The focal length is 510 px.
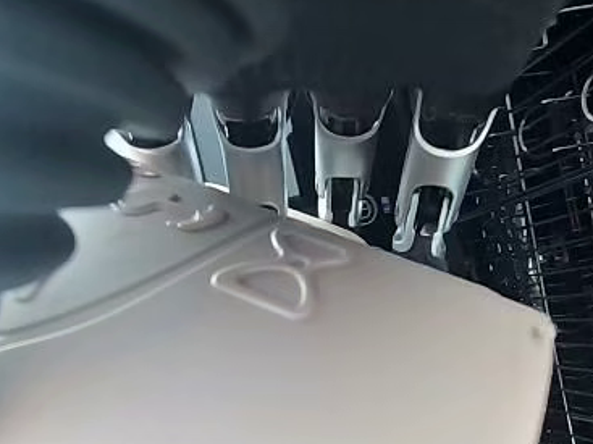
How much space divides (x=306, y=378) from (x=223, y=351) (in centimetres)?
1.4

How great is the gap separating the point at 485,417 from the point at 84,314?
68 millimetres

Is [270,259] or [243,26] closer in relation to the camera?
[243,26]

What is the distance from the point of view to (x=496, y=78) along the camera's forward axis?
0.278 feet

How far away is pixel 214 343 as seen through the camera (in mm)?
82

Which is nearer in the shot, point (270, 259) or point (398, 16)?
point (398, 16)

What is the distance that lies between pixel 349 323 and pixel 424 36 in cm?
4.6

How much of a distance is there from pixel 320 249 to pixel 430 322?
0.026 metres

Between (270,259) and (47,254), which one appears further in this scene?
(270,259)

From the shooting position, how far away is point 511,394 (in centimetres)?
8.2

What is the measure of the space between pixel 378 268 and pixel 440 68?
0.036 meters

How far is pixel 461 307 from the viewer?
9.5cm

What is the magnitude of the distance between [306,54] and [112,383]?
0.057 m

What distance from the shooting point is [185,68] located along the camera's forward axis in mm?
69

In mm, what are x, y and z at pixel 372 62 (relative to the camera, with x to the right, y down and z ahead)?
(11, -23, 82)

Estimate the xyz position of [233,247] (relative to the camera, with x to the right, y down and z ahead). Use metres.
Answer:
(-0.012, 0.005, 0.098)

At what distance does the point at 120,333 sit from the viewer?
8.2 cm

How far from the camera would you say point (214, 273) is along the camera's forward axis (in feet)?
0.303

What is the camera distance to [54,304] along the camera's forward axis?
8.5cm

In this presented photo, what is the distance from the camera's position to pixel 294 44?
0.077 meters

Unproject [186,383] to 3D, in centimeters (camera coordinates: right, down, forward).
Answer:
(-1.7, 2.5, 7.7)
